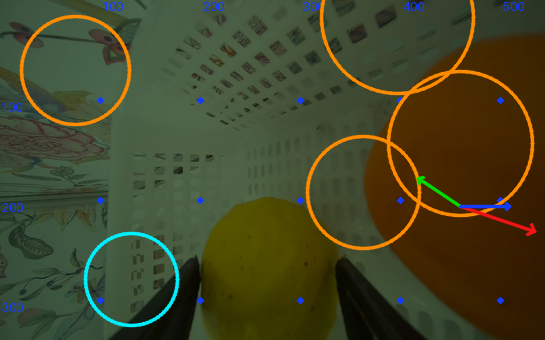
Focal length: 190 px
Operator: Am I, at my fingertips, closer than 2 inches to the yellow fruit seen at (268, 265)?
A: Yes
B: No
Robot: A
